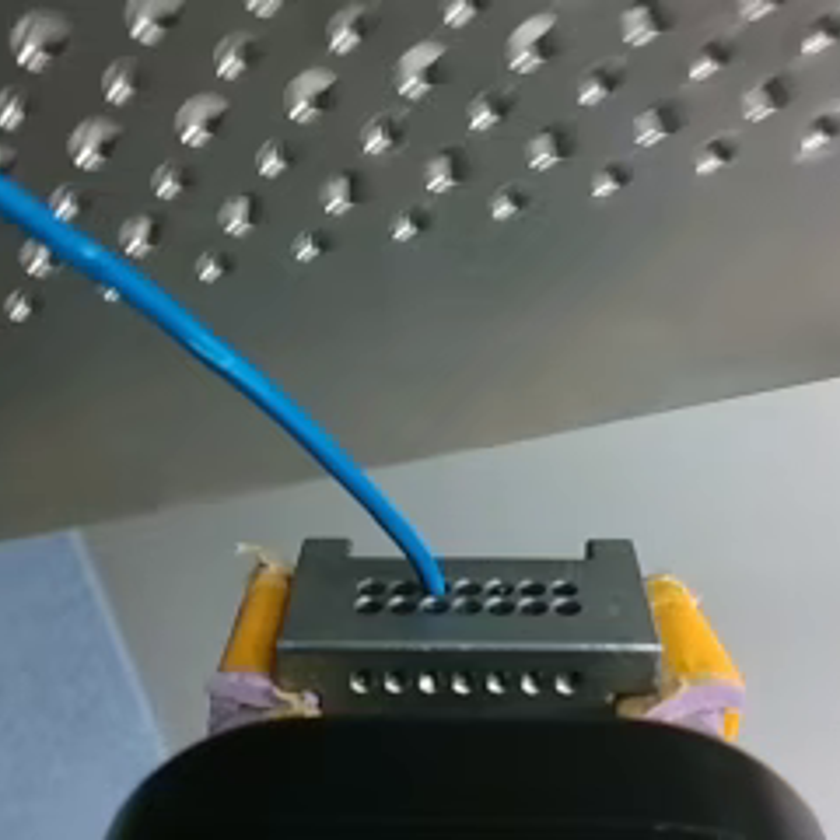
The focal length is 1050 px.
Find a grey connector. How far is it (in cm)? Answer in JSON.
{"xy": [463, 663], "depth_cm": 11.1}
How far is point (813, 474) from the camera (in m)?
0.420
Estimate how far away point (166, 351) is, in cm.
22.4
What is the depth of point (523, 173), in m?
0.199
